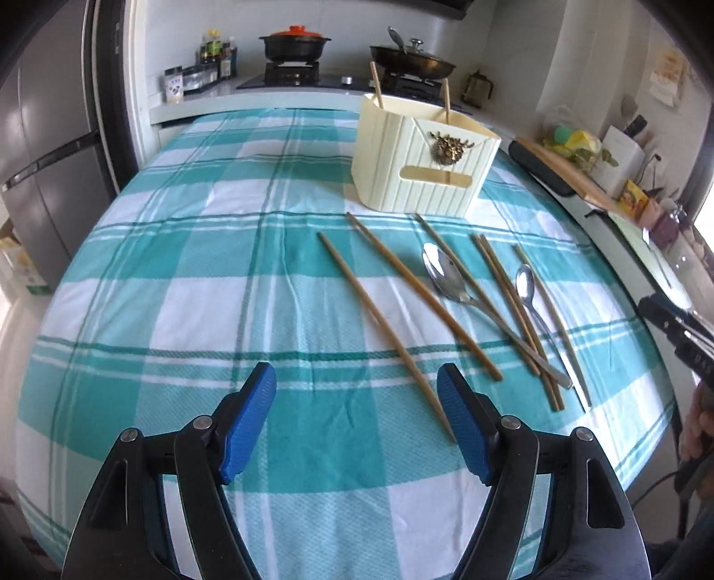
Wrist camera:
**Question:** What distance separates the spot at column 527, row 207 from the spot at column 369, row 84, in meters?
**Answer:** Roughly 0.609 meters

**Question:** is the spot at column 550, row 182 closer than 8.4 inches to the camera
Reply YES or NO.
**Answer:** NO

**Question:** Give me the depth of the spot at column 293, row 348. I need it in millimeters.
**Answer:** Roughly 195 millimeters

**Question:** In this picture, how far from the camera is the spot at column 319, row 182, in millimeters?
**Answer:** Roughly 349 millimeters

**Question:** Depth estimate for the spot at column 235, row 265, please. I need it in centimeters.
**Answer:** Roughly 23.8 centimeters

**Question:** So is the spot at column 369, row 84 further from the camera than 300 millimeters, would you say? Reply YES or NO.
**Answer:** YES

